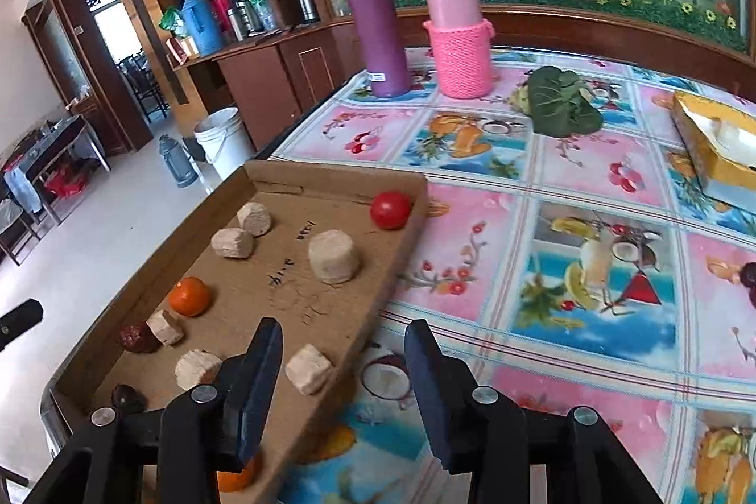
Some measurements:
- To touch the purple flask, would the camera have to travel farther than the red tomato at (391, 209) is from it?
- yes
- In standard image coordinates, where y grows downward, which of the red tomato at (391, 209) or the purple flask has the larger y value?
- the red tomato
- If you pan a magnifier upward starting at the photo's bottom edge, which of the red tomato at (391, 209) or the purple flask does it pass over first?
- the red tomato
